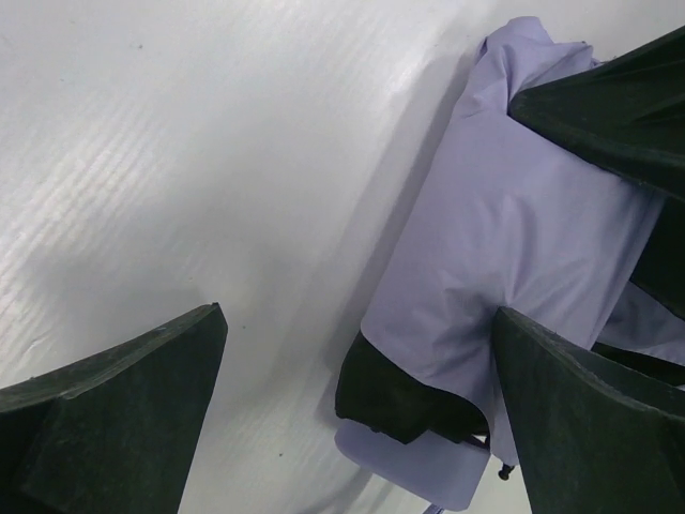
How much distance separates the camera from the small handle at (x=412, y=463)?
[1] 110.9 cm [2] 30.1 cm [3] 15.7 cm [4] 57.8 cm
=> [3] 15.7 cm
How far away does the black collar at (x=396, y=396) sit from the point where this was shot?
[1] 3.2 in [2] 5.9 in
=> [2] 5.9 in
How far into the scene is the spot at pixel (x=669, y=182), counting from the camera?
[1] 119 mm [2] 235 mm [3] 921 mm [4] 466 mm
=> [1] 119 mm
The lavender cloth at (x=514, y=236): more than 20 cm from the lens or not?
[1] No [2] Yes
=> [1] No
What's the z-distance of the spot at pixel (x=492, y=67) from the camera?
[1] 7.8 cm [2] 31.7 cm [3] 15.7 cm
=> [3] 15.7 cm
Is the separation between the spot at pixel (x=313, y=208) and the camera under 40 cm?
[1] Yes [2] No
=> [1] Yes
